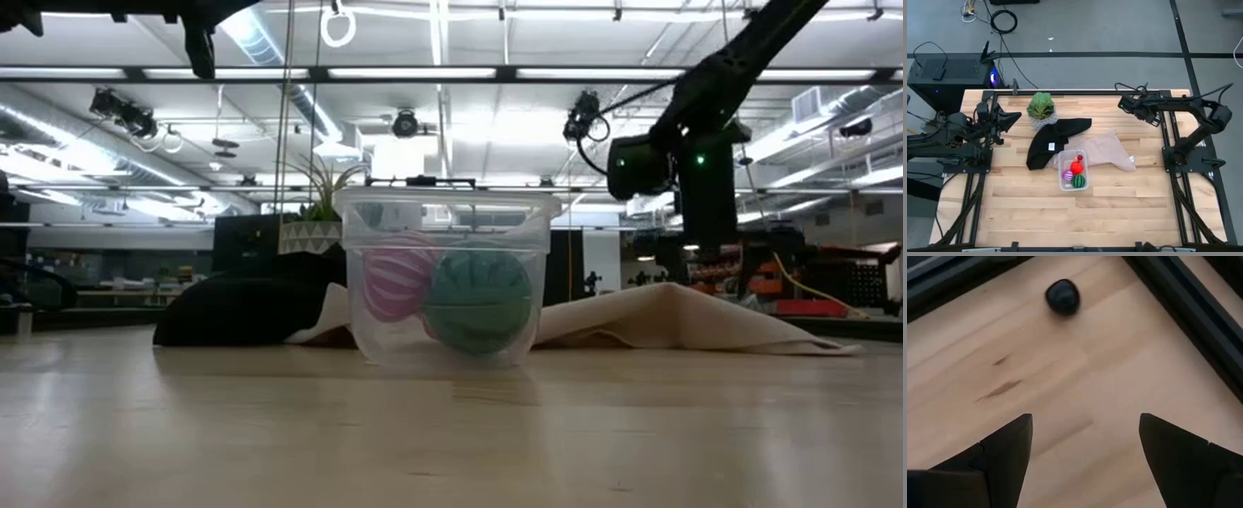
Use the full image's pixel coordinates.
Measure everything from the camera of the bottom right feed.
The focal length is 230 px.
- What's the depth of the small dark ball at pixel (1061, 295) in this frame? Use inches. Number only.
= 6.4
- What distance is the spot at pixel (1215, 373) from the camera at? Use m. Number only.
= 0.161
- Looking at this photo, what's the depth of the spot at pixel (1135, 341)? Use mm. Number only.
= 169
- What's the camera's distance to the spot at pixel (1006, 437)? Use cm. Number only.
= 7.8
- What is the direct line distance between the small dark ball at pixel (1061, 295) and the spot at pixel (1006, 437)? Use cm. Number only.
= 11.7
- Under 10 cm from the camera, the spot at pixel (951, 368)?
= No
